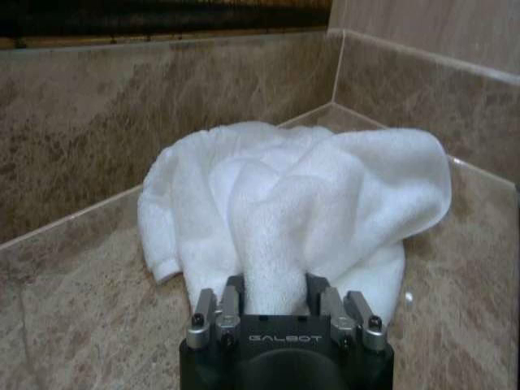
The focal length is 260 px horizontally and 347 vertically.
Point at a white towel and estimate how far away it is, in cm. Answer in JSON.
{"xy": [262, 201], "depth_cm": 21.4}
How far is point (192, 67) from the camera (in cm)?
31.1
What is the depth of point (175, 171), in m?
0.252
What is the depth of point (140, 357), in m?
0.192
